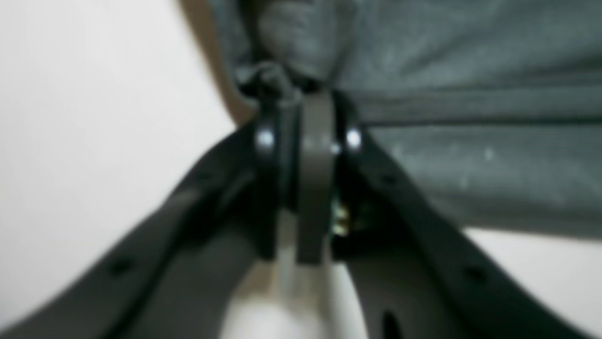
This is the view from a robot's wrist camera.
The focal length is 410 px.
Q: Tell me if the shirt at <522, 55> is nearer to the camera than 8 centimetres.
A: no
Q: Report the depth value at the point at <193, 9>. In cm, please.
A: About 11 centimetres.
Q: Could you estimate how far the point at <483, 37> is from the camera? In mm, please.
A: Maybe 115 millimetres.
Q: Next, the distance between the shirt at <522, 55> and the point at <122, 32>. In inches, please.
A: Close to 5 inches.
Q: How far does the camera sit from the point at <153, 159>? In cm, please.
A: I'd estimate 12 centimetres.
